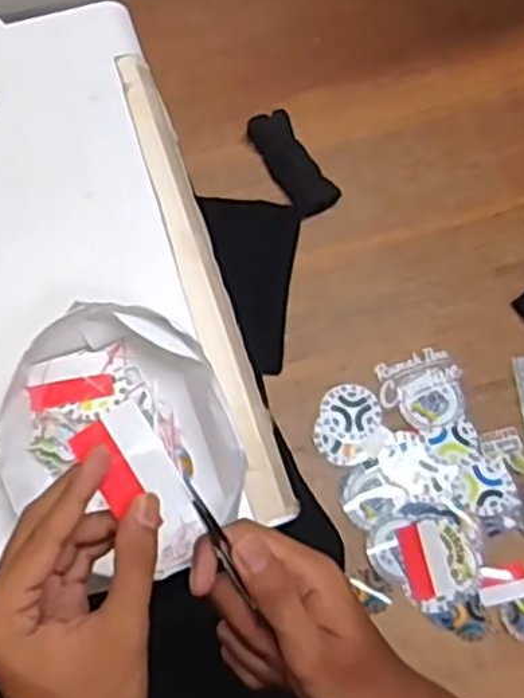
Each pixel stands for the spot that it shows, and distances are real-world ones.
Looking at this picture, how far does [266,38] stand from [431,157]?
27.0 cm

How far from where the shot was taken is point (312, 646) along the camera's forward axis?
39.4 centimetres

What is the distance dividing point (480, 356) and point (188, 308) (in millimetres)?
340

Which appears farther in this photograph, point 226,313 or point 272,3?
point 272,3

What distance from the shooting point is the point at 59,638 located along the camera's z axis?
361 mm

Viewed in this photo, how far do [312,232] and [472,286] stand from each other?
6.81 inches

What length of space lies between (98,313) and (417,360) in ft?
1.181

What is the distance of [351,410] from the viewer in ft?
2.594

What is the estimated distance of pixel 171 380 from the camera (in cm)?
60.6

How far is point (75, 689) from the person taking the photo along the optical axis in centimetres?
35.9

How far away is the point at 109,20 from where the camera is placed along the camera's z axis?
0.710 m

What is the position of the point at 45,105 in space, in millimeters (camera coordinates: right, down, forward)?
(-192, -216, 677)

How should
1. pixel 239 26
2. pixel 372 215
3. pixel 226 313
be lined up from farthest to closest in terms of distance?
pixel 239 26 → pixel 372 215 → pixel 226 313

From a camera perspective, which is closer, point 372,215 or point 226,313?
point 226,313

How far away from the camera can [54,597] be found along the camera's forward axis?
0.393 metres

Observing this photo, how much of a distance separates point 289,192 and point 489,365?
0.273 metres

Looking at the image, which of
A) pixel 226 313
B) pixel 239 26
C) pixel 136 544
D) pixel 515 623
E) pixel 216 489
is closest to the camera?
pixel 136 544

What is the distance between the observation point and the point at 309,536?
0.686 meters

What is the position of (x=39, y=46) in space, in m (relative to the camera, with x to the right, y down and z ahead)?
(-0.202, -0.276, 0.692)

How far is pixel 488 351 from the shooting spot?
0.825m

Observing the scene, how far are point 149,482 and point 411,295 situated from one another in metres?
0.363

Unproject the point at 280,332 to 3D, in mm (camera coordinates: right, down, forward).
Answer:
(18, -18, 810)

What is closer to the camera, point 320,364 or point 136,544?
point 136,544
